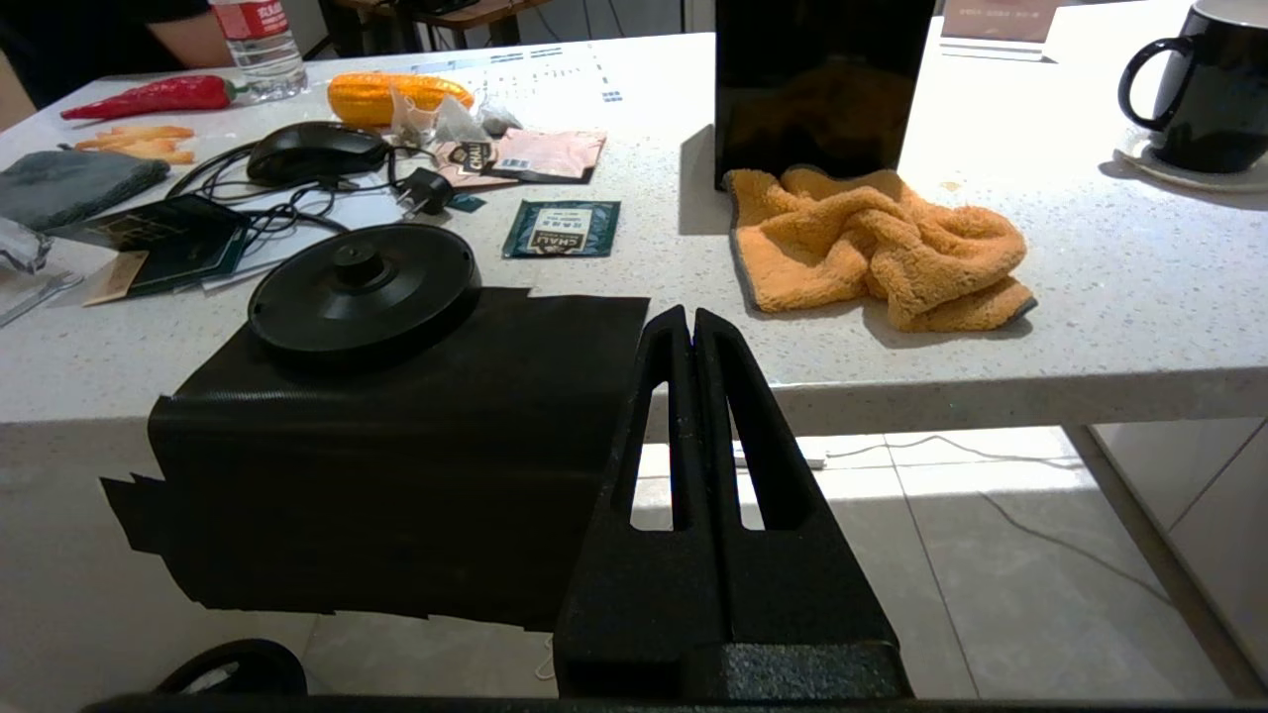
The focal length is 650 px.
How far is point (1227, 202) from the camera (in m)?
0.422
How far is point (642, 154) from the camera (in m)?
0.542
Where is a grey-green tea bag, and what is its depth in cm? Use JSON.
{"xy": [566, 229], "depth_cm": 44.7}
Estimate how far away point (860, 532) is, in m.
1.232
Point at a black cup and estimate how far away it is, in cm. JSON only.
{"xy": [1209, 125], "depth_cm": 43.3}
